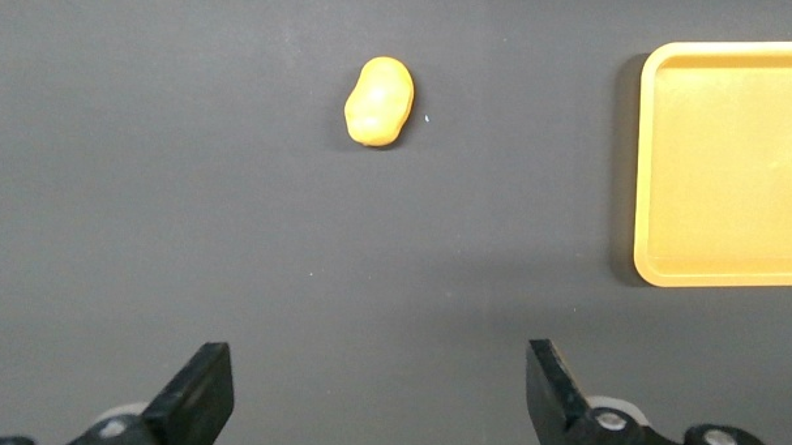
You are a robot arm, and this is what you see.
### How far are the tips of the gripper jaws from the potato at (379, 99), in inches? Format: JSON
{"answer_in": 15.0}

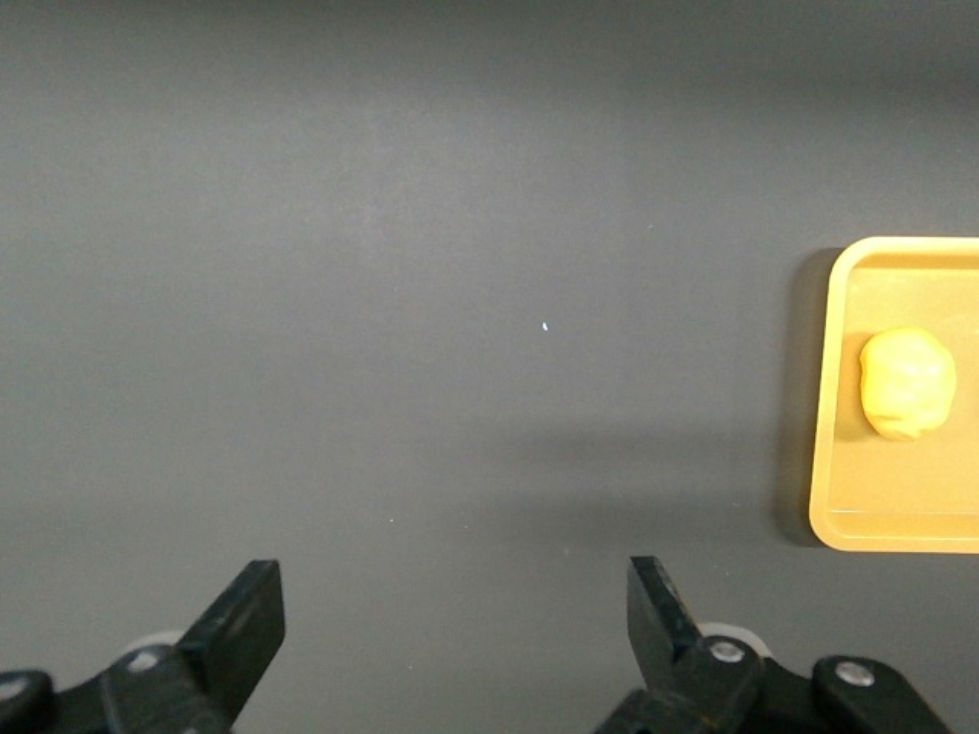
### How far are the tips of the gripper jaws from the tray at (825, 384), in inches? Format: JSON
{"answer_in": 17.2}

